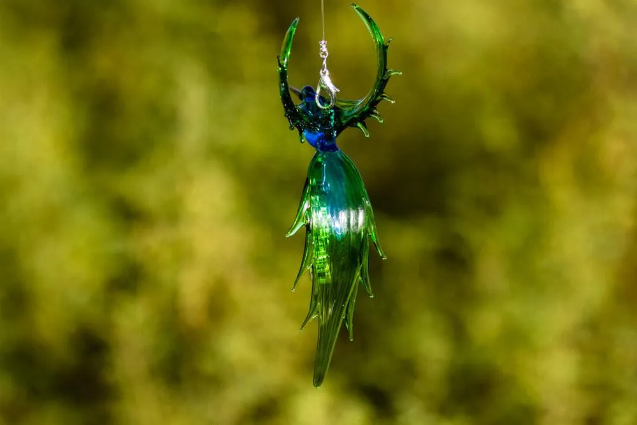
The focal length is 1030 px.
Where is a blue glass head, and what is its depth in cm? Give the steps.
Position in the image: (317, 120)
Edges: (304, 86), (329, 150)
Apparent span = √((329 - 304)² + (150 - 86)²) = 69 px
Actual span ≈ 2.2 cm
Distance from the camera = focal length · actual span / apparent span = 1030 · 2.2 / 69 = 32.8 cm
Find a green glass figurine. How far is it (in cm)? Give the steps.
Position in the image: (332, 195)
Edges: (316, 386), (355, 7)
Apparent span = √((355 - 316)² + (386 - 7)²) = 381 px
Actual span ≈ 12.4 cm
Distance from the camera = focal length · actual span / apparent span = 1030 · 12.4 / 381 = 33.5 cm
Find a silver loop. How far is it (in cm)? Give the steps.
Position in the image: (325, 79)
Edges: (322, 40), (327, 108)
Apparent span = √((327 - 322)² + (108 - 40)²) = 68 px
Actual span ≈ 2.2 cm
Distance from the camera = focal length · actual span / apparent span = 1030 · 2.2 / 68 = 33.3 cm
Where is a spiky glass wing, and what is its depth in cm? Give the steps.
Position in the image: (378, 88)
Edges: (359, 128), (373, 20)
Apparent span = √((373 - 359)² + (128 - 20)²) = 109 px
Actual span ≈ 3.5 cm
Distance from the camera = focal length · actual span / apparent span = 1030 · 3.5 / 109 = 33.1 cm
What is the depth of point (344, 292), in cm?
34.1
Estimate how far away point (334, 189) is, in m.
0.330
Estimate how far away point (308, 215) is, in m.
0.334
